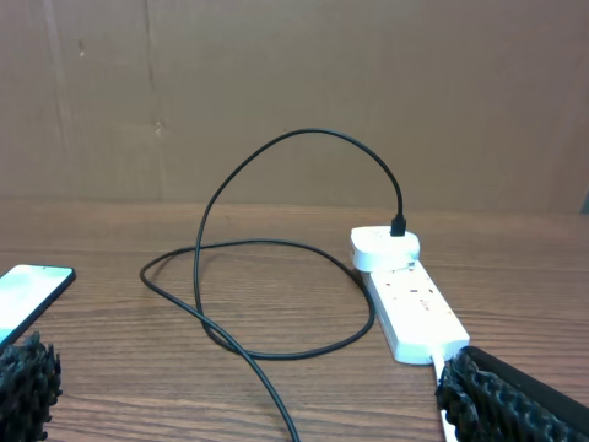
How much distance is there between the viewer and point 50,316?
0.369m

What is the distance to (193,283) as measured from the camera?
16.48 inches

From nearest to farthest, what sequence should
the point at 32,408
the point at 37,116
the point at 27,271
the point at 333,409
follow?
the point at 32,408 < the point at 333,409 < the point at 27,271 < the point at 37,116

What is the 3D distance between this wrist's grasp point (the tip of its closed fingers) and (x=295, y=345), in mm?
275

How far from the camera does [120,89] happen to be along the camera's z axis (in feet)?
1.831

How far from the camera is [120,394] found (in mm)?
297

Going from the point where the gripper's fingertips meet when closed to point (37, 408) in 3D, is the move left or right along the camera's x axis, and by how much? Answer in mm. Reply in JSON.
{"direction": "left", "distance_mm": 47}

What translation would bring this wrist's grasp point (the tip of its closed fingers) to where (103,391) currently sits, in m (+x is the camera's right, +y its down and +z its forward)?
(-0.140, 0.098, 0.203)

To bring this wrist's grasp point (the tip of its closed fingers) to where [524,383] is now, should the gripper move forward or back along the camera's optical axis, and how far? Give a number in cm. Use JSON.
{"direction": "back", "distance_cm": 1.7}

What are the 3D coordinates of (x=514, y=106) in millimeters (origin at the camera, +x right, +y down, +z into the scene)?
(311, -163, 590)

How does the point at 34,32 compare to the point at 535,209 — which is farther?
the point at 535,209

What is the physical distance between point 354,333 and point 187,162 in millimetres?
374

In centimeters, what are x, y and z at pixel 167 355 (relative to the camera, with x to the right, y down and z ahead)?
(-11.0, 11.6, 33.6)

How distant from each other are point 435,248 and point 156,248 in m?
0.360

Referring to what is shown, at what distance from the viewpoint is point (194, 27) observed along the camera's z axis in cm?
52.9

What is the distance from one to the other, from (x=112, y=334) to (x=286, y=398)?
0.559 ft

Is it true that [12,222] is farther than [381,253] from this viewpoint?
Yes

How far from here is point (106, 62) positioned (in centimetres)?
54.2

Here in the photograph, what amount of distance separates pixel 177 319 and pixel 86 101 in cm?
38.2

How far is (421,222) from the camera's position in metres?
0.603

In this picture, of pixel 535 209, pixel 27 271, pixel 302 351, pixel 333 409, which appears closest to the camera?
pixel 333 409

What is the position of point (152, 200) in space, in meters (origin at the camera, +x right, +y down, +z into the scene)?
(-0.230, -0.033, 0.629)

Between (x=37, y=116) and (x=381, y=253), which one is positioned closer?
(x=381, y=253)

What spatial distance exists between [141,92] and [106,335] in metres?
0.363

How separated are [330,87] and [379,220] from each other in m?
0.205

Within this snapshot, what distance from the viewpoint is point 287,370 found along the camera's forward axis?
1.090ft

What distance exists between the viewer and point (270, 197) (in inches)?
25.00
